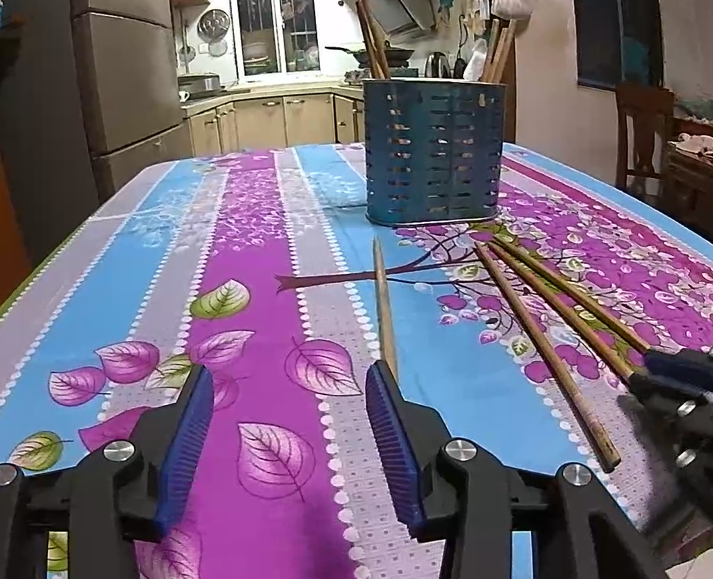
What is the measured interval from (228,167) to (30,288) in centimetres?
42.7

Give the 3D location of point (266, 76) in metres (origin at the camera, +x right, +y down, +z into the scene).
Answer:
(-0.764, -1.928, 3.290)

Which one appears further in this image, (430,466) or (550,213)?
(550,213)

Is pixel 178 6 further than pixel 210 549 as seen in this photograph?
Yes

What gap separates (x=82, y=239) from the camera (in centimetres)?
39.5

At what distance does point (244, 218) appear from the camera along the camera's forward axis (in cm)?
43.3

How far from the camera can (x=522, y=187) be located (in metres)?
0.535

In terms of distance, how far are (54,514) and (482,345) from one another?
9.07 inches

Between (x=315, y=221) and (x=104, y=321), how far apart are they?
0.769ft

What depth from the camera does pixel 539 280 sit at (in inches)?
11.66

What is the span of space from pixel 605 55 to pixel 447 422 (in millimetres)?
2182

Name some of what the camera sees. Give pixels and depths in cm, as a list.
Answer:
- desk (262, 276): 31.7 cm
- blue holder (433, 157): 37.4 cm

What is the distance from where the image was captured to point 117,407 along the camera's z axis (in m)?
0.189

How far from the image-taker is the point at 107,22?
2.240ft

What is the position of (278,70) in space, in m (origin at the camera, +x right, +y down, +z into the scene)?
(-0.651, -1.988, 3.313)

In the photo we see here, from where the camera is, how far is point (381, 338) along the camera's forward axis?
0.815 feet

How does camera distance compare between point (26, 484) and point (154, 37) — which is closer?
point (26, 484)

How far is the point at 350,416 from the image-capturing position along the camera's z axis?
0.195 m
